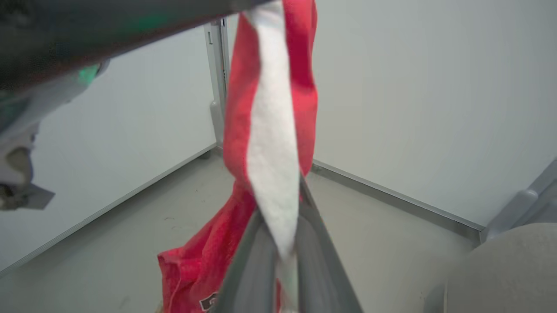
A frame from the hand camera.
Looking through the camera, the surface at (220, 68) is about 780mm away.
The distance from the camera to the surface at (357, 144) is 663mm.
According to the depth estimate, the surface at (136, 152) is 594mm from the camera.
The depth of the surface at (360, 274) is 540mm.
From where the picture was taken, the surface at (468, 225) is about 597mm away.
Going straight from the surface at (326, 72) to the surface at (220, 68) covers 398mm.
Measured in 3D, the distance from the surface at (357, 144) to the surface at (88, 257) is 811mm.
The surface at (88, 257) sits 534mm from the camera.
